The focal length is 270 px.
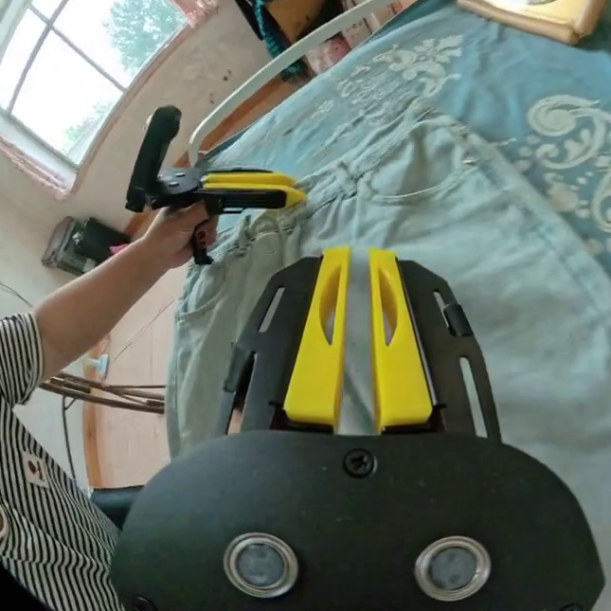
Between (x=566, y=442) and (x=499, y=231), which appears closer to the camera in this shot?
(x=566, y=442)

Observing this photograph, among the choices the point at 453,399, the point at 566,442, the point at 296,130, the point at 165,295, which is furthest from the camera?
the point at 165,295

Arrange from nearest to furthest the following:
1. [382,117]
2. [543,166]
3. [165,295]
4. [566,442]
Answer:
[566,442] < [543,166] < [382,117] < [165,295]

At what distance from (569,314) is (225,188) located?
382 mm

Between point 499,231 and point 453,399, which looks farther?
point 499,231

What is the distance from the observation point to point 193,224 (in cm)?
31.5

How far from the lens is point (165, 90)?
1.97 metres

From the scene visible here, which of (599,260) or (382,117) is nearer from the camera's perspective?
(599,260)

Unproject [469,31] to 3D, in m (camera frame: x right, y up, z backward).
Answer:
(0.296, 0.536, -0.271)

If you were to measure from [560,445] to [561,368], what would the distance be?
0.07 m

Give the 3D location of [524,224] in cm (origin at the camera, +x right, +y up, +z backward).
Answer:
(21.2, 7.3, -19.4)

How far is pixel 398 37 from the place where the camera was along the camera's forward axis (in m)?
0.39

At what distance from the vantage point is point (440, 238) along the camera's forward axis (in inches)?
9.86

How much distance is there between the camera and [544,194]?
182 mm

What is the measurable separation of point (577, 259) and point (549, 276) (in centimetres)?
3.4

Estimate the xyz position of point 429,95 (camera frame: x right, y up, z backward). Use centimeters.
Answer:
(18.2, 32.7, -30.1)

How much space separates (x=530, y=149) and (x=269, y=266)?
36.8cm

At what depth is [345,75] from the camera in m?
0.45

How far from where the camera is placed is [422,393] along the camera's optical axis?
6.5 centimetres

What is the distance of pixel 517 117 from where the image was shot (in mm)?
206

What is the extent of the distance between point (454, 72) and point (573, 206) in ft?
1.04

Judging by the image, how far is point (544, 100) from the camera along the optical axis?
18.1cm

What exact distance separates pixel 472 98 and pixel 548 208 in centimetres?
21.8
